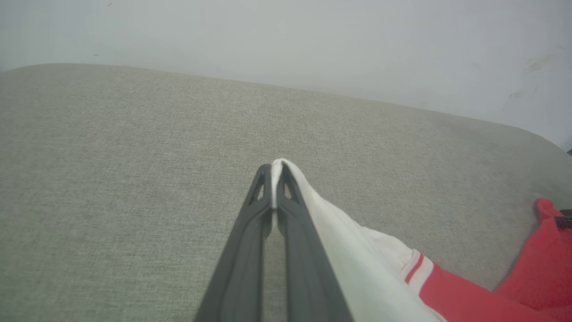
Query: The spot at <473, 41> is how far from the camera (mm)? A rough figure will do.
Result: 505 mm.
Query: i need the depth for the spot at <515, 218>
Give it in mm. A rough figure will do.
Result: 234 mm.
Query: Which of these is closer to the viewer: the spot at <396, 12> or the spot at <487, 220>?
Result: The spot at <487, 220>.
Query: Along the viewing direction, how far away is the spot at <525, 31> (mm)? A rough figure will do.
Result: 491 mm.
Query: Is the spot at <422, 114> nearer to the camera than the spot at <197, 83>, or the other way round?
Result: The spot at <197, 83>.
Query: Report the point-to-point distance between the spot at <396, 12> and the spot at <197, 83>. Give it in mm. A rough figure will do.
Result: 438 mm.
Query: how far apart the spot at <473, 41> and the spot at <525, 31>
Give it in mm. A rough figure will do.
Result: 134 mm.
Query: How far is it from the spot at <422, 114> over to the spot at <487, 220> (mm)? A rough figure will do.
Result: 219 mm.
